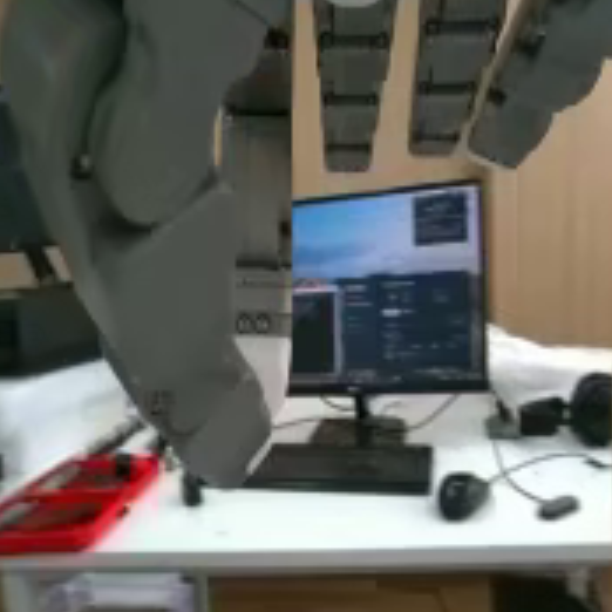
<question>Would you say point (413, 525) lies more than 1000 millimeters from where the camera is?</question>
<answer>no</answer>
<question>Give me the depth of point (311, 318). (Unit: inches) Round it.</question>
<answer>Depth: 41 inches.</answer>
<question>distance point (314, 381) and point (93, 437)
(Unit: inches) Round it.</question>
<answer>About 23 inches apart.</answer>
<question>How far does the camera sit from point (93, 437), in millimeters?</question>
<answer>I'd say 1214 millimeters.</answer>
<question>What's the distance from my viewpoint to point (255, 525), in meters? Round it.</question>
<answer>Approximately 0.72 meters.</answer>
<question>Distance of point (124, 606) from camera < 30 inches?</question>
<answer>yes</answer>
